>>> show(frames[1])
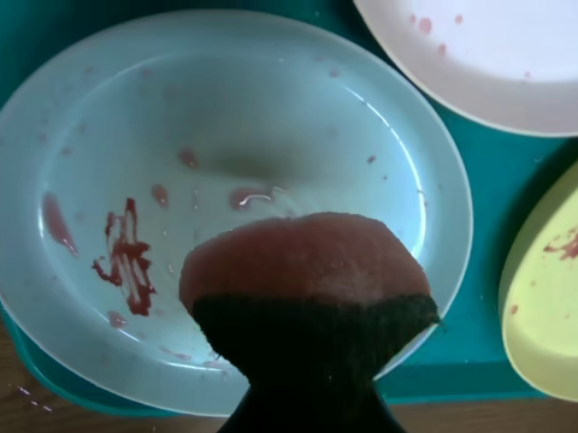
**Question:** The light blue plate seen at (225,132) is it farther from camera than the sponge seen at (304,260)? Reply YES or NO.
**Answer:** YES

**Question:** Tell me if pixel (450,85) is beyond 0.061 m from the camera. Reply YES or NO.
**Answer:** YES

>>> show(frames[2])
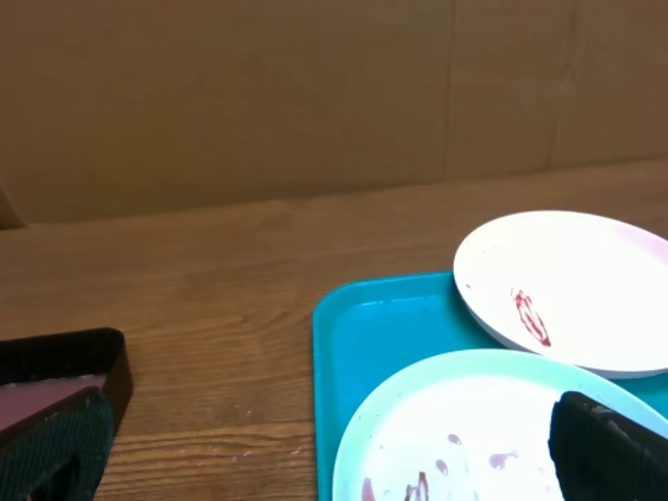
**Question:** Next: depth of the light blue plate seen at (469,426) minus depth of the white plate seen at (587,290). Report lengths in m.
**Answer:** -0.094

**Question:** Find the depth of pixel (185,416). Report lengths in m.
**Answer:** 0.309

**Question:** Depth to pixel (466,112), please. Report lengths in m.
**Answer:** 0.564

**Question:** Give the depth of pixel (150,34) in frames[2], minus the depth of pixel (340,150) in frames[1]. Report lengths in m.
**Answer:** 0.356

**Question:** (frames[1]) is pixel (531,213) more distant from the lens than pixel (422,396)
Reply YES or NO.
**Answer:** NO

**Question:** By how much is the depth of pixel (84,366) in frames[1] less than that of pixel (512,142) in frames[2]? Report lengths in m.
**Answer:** 0.410

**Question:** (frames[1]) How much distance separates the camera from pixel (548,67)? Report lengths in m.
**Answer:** 0.136

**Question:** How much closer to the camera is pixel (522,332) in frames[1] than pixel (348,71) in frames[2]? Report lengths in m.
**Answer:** 0.331

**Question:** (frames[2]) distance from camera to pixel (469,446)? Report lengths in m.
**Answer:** 0.262

